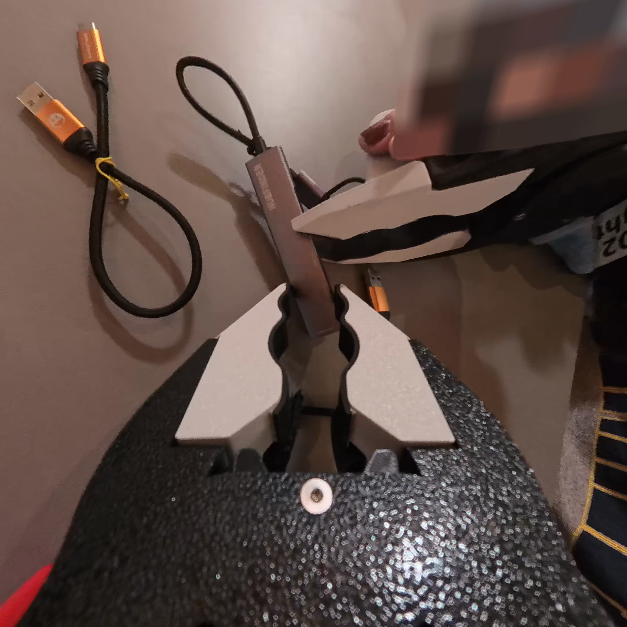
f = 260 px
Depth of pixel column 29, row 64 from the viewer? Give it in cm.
13.3 centimetres
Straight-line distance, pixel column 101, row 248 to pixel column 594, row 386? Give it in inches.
15.1 inches
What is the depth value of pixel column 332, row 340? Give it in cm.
16.1 centimetres
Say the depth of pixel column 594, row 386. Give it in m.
0.239 metres
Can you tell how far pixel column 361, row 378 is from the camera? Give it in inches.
3.1 inches
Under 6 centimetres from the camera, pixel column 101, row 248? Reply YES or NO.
NO
